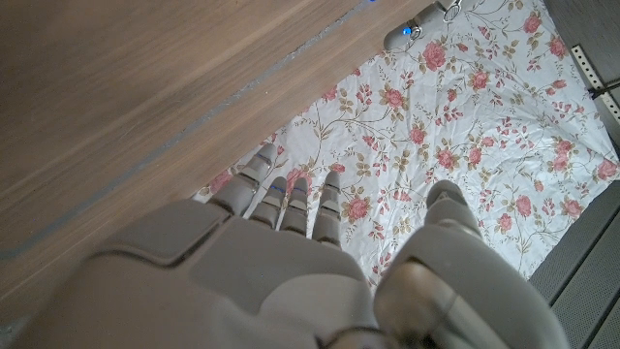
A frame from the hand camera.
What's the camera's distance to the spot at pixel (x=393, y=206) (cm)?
63.6 centimetres

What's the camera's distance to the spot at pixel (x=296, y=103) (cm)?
51.8 centimetres

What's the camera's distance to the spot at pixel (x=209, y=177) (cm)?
50.7 centimetres

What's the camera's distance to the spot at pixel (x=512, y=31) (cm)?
75.9 centimetres

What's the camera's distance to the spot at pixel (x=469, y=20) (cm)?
74.2 centimetres

